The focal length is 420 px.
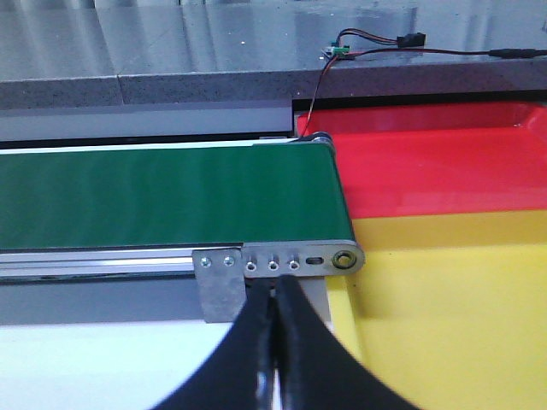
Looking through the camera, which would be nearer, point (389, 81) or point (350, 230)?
point (350, 230)

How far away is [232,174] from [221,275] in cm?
10.4

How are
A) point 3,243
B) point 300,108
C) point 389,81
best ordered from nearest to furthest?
point 3,243 < point 389,81 < point 300,108

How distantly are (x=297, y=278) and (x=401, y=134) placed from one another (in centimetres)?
33.6

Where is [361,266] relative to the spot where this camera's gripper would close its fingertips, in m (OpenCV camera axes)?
(0.057, 0.016, 0.168)

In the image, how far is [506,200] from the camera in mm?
430

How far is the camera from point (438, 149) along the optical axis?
0.539 meters

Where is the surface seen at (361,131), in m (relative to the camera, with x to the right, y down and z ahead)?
(0.120, -0.091, 0.586)

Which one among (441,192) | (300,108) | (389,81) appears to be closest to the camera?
(441,192)

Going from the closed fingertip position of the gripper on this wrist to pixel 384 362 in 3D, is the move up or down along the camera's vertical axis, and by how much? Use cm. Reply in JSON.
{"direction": "down", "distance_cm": 7.8}

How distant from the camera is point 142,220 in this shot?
31.5 centimetres

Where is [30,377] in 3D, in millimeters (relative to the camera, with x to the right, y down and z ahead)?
(-170, 125, 292)

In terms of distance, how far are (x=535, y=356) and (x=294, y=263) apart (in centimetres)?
16.8

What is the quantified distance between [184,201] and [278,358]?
255mm

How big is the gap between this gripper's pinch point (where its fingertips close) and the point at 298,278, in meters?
0.212

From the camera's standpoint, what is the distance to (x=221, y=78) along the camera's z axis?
54.4 centimetres

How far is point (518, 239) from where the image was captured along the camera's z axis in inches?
14.38

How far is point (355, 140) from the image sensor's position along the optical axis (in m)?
0.571

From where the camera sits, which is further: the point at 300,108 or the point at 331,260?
the point at 300,108

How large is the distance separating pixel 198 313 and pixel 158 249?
7.3 cm

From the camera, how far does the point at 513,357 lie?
27.6 cm

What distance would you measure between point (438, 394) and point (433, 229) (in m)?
0.146

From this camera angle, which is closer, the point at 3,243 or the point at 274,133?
the point at 3,243

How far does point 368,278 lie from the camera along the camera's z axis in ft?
1.132

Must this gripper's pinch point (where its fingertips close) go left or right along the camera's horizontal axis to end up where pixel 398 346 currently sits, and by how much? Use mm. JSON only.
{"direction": "right", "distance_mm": 83}

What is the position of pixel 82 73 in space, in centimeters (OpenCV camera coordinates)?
(-25.9, -16.4, 56.3)

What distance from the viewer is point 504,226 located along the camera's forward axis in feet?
1.188
